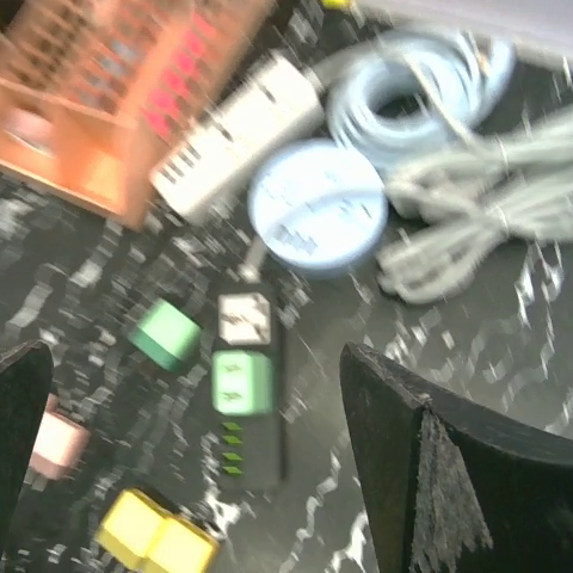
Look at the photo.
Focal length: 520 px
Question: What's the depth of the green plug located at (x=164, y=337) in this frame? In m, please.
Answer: 0.430 m

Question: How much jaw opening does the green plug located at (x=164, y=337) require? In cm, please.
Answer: 4.8 cm

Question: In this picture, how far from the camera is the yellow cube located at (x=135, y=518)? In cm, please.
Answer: 39.5 cm

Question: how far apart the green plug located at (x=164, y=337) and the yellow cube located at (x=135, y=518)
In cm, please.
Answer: 14.2 cm

